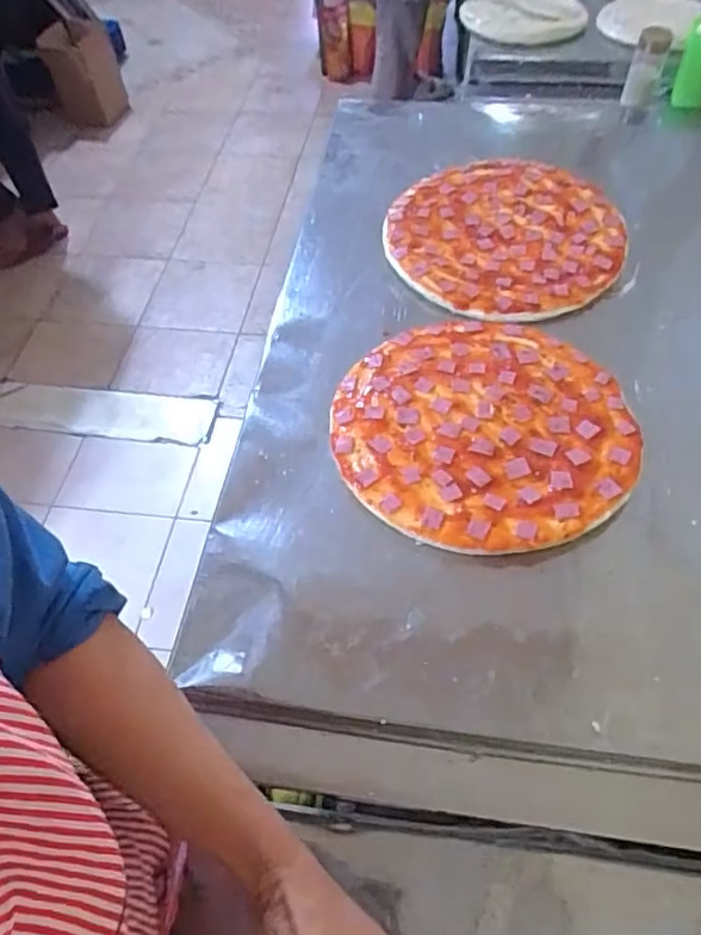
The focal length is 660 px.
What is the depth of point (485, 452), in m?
0.622
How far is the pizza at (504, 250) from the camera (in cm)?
79.8
